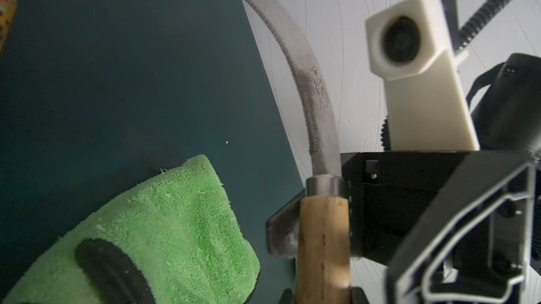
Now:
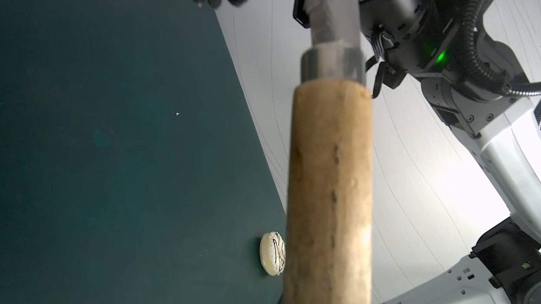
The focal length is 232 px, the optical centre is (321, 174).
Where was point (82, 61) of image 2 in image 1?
[161, 115]
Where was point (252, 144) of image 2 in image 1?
[288, 162]
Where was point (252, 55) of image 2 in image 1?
[287, 76]
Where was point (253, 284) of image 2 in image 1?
hidden
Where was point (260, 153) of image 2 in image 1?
[295, 169]
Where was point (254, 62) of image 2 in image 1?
[289, 82]
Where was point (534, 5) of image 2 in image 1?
out of view
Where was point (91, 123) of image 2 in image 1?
[169, 169]
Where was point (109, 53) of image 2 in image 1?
[179, 103]
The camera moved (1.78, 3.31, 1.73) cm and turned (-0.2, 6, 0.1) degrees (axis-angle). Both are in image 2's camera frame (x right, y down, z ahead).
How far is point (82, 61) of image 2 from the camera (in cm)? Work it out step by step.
Same point in image 1: (161, 115)
Lens distortion: small, but non-square pixels can throw off triangulation
Estimated depth: about 18.9 cm
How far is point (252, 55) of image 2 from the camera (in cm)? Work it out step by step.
Same point in image 1: (287, 76)
Lens distortion: small, but non-square pixels can throw off triangulation
Estimated depth: about 55.1 cm
